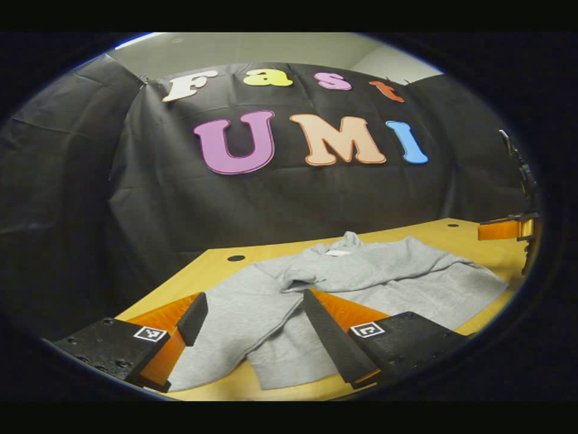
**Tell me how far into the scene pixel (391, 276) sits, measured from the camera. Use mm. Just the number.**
287

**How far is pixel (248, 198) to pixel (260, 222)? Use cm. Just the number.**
10.9

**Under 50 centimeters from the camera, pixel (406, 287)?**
Yes

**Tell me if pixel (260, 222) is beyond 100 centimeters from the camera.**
No

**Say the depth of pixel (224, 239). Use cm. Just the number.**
66.1

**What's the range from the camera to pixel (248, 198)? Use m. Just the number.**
0.666

